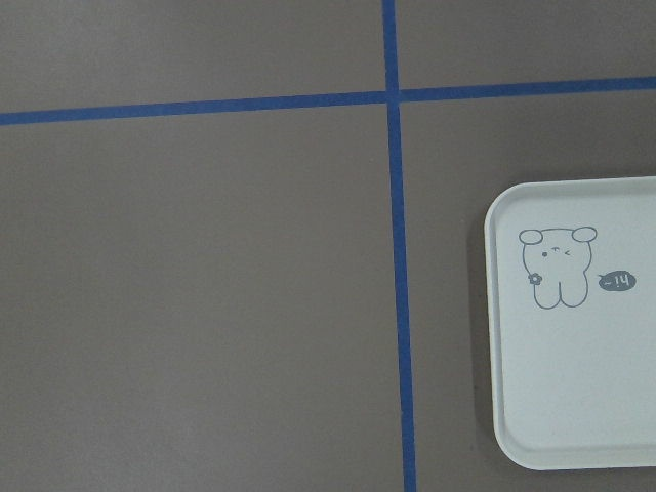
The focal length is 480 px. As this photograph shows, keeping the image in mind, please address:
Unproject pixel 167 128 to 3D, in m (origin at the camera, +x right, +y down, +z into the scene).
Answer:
(-0.129, -0.096, 0.382)

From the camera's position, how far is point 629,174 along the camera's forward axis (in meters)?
0.366

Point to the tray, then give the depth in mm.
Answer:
(573, 401), 368 mm

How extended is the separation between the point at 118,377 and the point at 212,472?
0.108m

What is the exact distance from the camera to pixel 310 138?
377mm

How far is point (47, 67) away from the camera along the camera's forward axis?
38.6cm

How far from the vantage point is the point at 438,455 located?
37.5 centimetres

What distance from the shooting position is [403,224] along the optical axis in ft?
1.227

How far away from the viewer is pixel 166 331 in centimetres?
38.4

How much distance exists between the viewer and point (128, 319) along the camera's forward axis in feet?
1.264

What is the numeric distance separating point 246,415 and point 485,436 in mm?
189

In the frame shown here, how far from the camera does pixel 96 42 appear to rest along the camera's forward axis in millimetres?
384

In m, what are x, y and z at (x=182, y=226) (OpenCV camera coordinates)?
(-0.117, -0.018, 0.382)

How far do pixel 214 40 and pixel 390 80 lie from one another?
0.469 feet

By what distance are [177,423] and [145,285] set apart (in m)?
0.115
